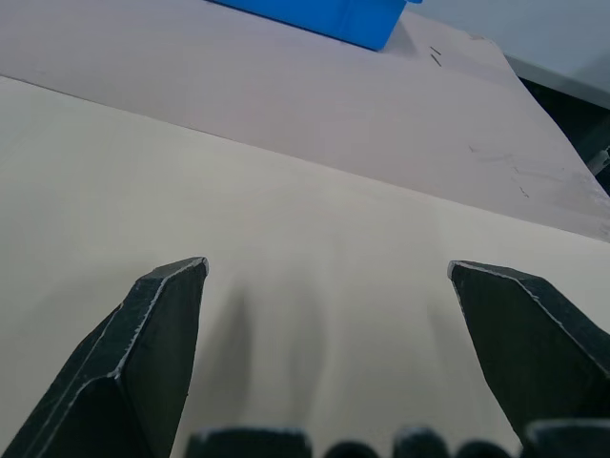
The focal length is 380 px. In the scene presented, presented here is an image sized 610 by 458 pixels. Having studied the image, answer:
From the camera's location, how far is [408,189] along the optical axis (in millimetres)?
193

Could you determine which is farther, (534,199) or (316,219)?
(534,199)

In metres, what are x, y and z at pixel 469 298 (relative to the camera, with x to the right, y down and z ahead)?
(0.042, 0.017, 0.094)

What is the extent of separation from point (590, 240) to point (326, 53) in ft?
0.713

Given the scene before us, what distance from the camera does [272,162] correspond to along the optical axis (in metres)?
0.176

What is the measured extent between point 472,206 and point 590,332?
149 mm

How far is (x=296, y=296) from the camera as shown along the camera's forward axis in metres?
0.129

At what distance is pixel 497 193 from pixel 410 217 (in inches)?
3.14

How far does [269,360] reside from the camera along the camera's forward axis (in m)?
0.111

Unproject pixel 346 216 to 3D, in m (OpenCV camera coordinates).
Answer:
(0.019, -0.006, 0.164)

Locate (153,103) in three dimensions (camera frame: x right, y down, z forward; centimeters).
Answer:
(-7.3, -6.2, 18.6)

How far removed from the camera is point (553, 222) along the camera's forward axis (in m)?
0.216

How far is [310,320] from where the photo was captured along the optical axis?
124mm

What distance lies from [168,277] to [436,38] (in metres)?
0.440

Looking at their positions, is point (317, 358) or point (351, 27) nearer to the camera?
point (317, 358)

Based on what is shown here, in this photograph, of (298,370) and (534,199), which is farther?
(534,199)

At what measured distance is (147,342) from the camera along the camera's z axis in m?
0.063

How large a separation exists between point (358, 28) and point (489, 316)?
295 millimetres

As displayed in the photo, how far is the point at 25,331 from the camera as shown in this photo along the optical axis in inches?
3.80

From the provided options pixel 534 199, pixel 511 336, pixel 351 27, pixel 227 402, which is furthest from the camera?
pixel 351 27

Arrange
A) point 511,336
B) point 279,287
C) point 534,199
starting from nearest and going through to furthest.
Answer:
1. point 511,336
2. point 279,287
3. point 534,199

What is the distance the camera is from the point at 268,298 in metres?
0.125

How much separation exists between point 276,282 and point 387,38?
0.280 m
